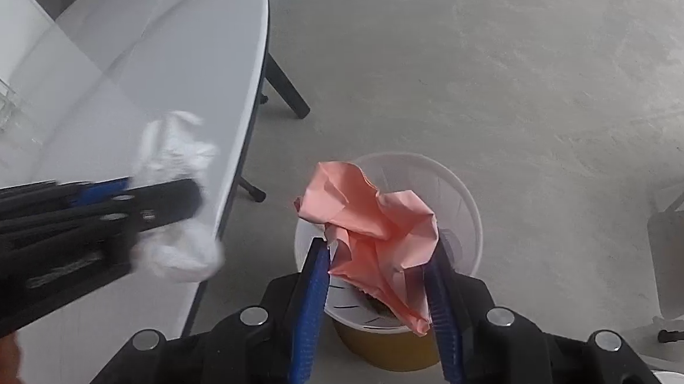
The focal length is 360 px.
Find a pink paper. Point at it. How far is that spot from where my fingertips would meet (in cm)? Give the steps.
Where the fingertips would meet: at (377, 259), depth: about 12.9 cm
Pink paper: at (383, 234), depth: about 11.5 cm
Forward = object depth - fingertip depth = 11.5 - 12.9 = -1.4 cm
Right of the fingertips: about 0.2 cm
Down from the fingertips: about -1.2 cm
Distance = sqrt(forward^2 + right^2 + down^2) = sqrt((-1.4)^2 + 0.2^2 + (-1.2)^2) = 1.9 cm
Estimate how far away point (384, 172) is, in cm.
54.8
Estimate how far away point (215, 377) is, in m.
0.05
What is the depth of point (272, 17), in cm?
164.2
